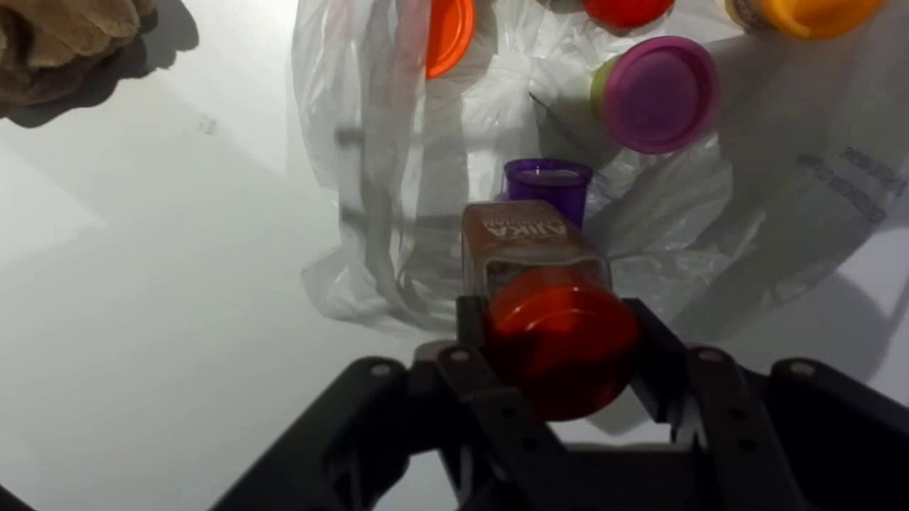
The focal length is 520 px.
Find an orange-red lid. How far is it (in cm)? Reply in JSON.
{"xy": [563, 331], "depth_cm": 14.3}
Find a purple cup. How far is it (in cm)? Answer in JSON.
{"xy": [544, 179], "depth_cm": 26.2}
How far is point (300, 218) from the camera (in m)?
0.312
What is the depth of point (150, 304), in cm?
33.6
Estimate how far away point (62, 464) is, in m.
0.388
